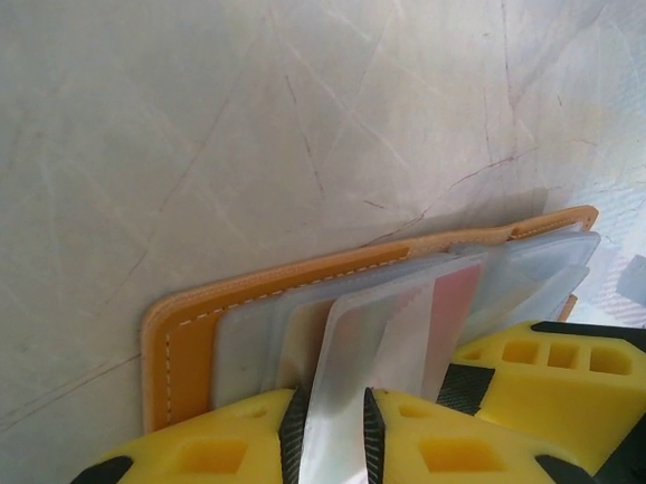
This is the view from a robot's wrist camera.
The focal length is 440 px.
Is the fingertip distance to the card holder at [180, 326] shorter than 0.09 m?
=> Yep.
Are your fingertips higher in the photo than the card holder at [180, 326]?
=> Nope.
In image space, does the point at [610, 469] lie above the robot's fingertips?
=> Nope.
